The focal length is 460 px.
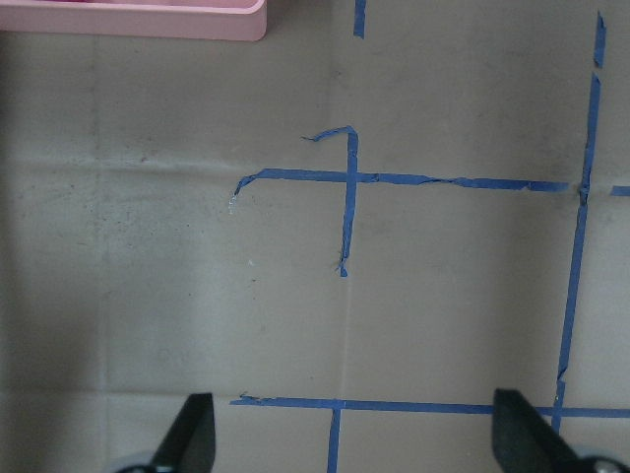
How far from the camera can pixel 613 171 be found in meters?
0.47

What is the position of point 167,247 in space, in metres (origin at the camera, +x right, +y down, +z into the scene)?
(-0.152, 0.011, 0.467)

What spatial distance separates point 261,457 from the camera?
19.55 inches

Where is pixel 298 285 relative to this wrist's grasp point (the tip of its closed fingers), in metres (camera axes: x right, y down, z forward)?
(-0.031, -0.007, 0.314)

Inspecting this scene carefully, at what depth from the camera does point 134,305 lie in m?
0.47

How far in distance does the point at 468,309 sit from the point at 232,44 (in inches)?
14.07

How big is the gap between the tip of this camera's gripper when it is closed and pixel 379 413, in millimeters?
363

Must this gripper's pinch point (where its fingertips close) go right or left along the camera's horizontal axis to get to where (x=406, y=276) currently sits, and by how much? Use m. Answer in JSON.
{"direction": "right", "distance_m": 0.081}

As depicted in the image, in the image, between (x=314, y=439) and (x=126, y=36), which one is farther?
(x=314, y=439)

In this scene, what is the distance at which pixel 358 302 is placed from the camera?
477mm

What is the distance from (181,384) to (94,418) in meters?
0.10

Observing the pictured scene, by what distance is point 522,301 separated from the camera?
480 millimetres

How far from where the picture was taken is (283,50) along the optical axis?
0.45 m

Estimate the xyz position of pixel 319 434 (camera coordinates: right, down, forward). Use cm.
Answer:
(0.3, 21.3, 49.5)

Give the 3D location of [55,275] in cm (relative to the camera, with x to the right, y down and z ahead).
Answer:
(-26.8, 4.0, 46.8)

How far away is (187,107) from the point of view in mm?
450

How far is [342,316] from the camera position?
0.48 metres

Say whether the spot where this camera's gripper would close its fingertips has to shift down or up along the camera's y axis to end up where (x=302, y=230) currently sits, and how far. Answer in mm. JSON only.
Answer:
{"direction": "up", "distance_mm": 64}

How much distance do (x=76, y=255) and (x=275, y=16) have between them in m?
0.31

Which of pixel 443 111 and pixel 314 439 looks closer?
pixel 443 111

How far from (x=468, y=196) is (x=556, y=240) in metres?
0.10

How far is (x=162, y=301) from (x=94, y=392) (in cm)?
12.5

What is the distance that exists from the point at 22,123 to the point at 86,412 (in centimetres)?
30.4

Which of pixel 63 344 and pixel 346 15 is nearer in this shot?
pixel 346 15

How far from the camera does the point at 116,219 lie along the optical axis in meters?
0.46
